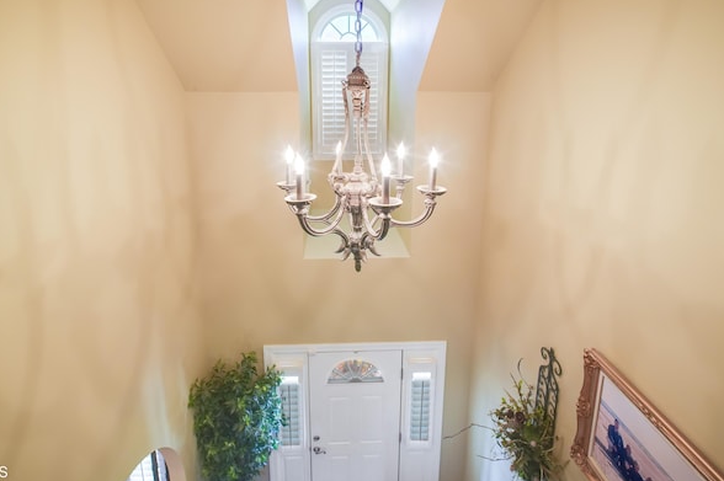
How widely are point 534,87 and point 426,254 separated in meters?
1.60

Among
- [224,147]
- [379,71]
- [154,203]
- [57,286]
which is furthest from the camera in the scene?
[379,71]

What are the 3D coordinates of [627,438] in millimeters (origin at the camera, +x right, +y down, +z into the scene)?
(1184, 884, 2232)

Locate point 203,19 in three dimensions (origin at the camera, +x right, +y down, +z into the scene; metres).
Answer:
(-0.94, -1.32, 2.95)

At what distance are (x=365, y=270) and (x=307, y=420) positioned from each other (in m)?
1.57

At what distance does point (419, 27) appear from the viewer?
11.5 ft

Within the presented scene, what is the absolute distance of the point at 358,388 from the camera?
460cm

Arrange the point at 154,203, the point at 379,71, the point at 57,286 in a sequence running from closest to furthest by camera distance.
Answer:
1. the point at 57,286
2. the point at 154,203
3. the point at 379,71

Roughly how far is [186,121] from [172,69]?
402 millimetres

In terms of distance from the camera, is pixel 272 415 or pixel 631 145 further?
pixel 272 415

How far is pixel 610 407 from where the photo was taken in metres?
2.35

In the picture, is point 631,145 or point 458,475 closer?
point 631,145

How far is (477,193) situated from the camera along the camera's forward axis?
396 cm

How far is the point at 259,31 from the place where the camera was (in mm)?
3082

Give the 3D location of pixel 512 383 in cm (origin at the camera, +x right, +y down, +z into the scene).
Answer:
(107, 102, 355)

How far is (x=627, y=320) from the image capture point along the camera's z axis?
219 centimetres

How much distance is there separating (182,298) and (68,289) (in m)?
1.48

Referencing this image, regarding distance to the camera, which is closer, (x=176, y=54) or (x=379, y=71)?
(x=176, y=54)

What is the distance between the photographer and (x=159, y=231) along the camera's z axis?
10.1 ft

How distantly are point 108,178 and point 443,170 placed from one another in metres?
2.38

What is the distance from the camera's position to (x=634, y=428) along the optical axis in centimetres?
217

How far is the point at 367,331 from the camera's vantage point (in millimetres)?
4370

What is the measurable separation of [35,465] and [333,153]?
10.8 ft
